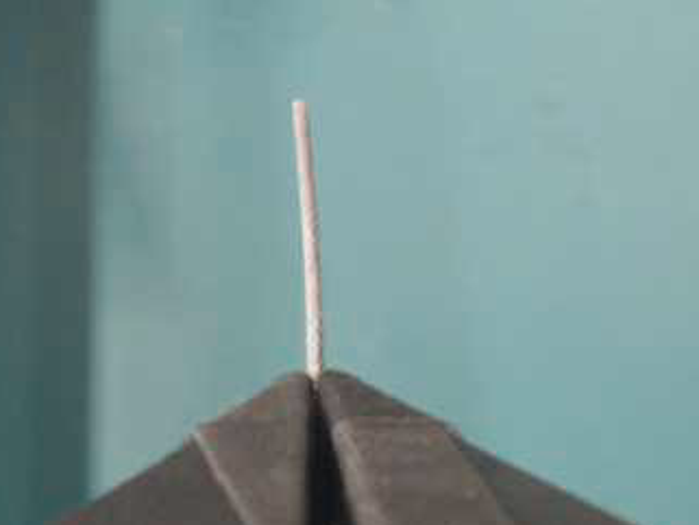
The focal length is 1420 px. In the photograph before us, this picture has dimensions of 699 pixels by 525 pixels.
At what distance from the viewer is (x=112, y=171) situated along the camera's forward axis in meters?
0.314

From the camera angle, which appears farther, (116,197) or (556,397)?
(116,197)

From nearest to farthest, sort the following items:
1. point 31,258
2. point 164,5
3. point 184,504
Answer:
point 184,504
point 31,258
point 164,5

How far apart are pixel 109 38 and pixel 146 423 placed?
9.7cm

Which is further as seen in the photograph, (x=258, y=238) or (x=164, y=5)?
(x=164, y=5)

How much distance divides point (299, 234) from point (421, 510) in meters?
0.208

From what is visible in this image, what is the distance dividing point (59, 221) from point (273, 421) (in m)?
0.195

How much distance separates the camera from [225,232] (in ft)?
1.000

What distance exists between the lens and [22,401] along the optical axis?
289 millimetres

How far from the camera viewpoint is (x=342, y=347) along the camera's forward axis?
0.954 ft

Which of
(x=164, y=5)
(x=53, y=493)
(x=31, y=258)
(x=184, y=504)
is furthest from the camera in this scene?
(x=164, y=5)

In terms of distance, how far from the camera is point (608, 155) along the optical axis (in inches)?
12.12

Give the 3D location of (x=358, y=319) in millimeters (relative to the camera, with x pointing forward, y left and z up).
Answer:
(294, -2, -12)

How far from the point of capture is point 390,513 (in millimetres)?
97

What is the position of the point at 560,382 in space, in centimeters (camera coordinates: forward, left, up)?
(28.4, -4.2, -2.4)

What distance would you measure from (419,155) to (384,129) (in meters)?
0.010

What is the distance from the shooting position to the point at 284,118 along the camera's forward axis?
31.7 centimetres

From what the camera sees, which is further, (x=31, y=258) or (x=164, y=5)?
(x=164, y=5)

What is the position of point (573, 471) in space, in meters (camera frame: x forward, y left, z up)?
(0.275, -0.043, -0.041)

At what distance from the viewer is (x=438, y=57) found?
0.322 m

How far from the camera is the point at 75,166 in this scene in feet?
1.033

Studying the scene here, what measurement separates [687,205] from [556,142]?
0.101 feet

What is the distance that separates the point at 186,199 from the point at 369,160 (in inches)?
1.60
